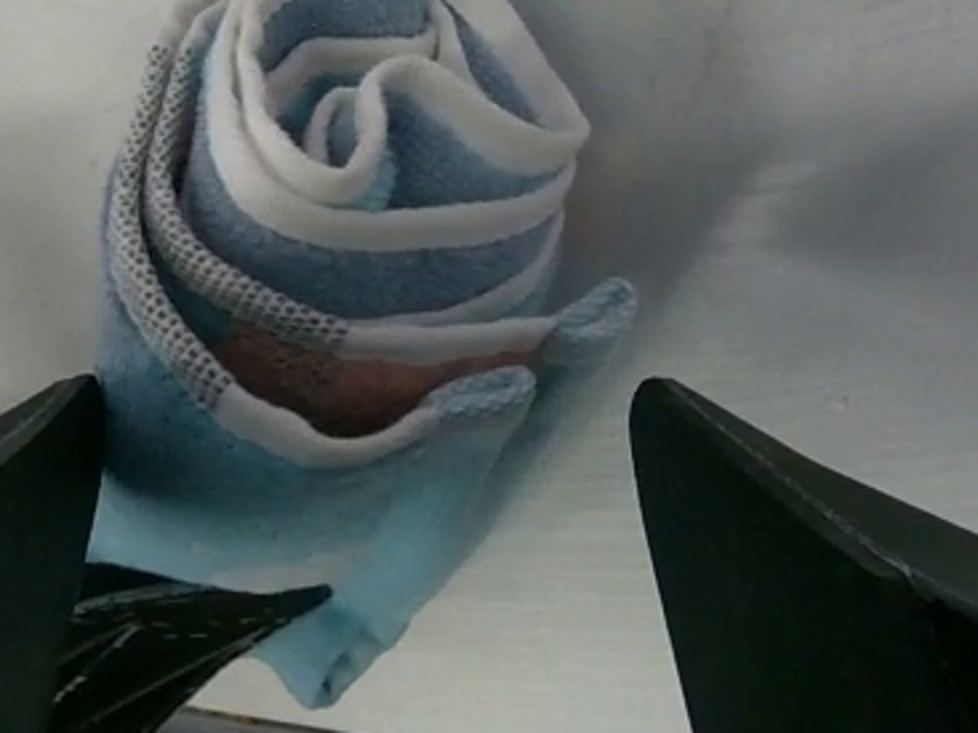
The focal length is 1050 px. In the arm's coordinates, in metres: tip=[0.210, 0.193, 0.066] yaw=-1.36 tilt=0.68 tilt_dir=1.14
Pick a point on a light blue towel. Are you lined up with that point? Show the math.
Light blue towel: at (342, 251)
Spot straight below the gripper: (366, 406)
Error right in the image ≈ 0.000 m
Error up in the image ≈ 0.027 m
Image right, in the arm's axes = (cos(yaw), sin(yaw)) = (cos(-1.36), sin(-1.36)) = (0.209, -0.978)
Image up, in the arm's axes = (-sin(yaw), cos(yaw)) = (0.978, 0.209)
Move = error right × image right + error up × image up = 0.000 × (0.209, -0.978) + 0.027 × (0.978, 0.209) = (0.026, 0.006) m
Target = tip + move = (0.210, 0.193) + (0.026, 0.006) = (0.236, 0.199) m
Distance to move = √(0.026² + 0.006²) = 0.027 m
Lined up (within 0.02 m)? 0.027 ≥ 0.02, so no
